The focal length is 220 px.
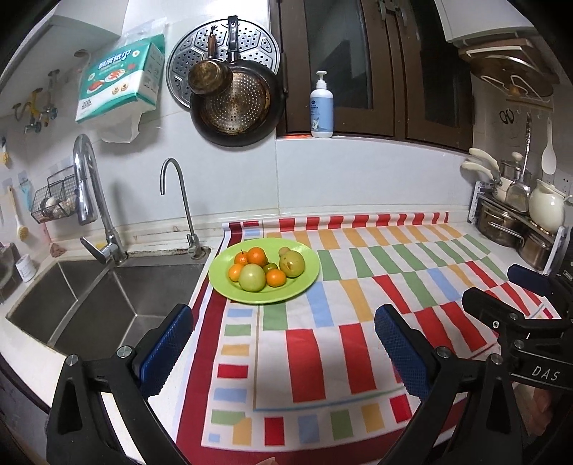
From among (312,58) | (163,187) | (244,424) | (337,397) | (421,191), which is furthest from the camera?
(421,191)

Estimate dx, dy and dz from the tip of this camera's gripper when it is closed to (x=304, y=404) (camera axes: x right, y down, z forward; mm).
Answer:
(24, 154, 75)

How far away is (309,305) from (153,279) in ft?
1.245

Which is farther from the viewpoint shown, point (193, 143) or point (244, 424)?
point (193, 143)

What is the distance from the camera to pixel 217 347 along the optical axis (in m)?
0.283

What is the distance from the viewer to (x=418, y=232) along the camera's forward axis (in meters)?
0.566

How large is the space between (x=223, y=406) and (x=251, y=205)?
490 millimetres

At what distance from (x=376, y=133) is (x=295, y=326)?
23.11 inches

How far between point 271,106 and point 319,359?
19.81 inches

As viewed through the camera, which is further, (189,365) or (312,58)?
(312,58)

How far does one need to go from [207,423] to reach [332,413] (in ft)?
0.476

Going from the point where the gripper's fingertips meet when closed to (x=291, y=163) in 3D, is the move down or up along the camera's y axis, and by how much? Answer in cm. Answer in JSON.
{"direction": "up", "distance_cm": 24.0}

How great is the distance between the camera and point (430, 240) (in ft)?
1.722

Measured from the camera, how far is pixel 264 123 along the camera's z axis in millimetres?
454

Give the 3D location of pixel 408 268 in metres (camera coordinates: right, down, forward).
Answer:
(0.271, 0.055, 0.424)

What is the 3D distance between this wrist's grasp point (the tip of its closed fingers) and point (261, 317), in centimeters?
22.4

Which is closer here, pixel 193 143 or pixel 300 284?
pixel 300 284

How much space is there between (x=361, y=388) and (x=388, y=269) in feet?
0.911

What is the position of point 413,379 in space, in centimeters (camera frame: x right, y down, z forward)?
(5.1, 5.3, 6.3)

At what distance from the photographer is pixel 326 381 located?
9.12 inches

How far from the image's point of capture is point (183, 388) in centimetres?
21.8

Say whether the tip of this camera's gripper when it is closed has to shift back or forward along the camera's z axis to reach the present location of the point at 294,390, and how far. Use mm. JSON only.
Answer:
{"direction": "forward", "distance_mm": 93}

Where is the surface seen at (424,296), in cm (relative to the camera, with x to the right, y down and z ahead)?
(26.3, 10.0, 34.3)

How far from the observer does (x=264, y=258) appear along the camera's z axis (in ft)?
1.344

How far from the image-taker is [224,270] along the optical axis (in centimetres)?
43.3

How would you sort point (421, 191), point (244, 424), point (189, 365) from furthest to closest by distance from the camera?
point (421, 191) > point (189, 365) > point (244, 424)

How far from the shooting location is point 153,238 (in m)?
0.597
